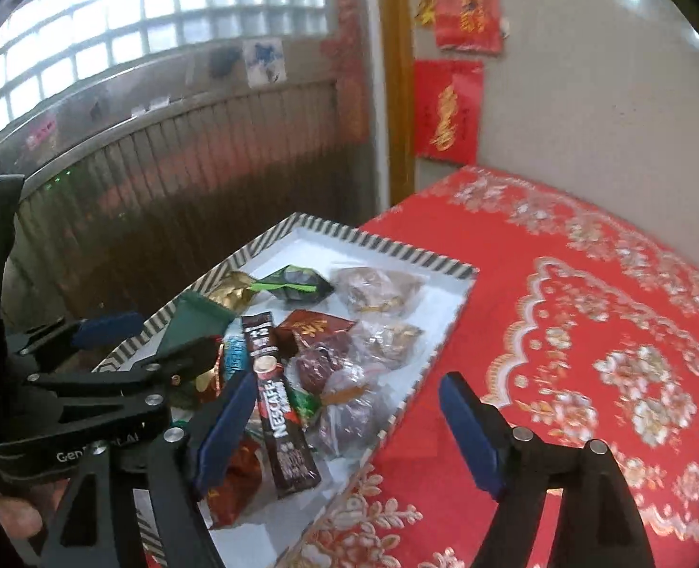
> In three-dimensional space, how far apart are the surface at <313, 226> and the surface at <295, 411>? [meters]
0.228 m
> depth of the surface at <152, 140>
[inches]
12.0 in
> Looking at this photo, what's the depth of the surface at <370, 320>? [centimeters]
21.7 cm
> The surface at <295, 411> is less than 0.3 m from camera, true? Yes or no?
yes
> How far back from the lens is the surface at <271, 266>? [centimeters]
32.8 cm
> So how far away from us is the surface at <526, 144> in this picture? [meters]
0.506 m
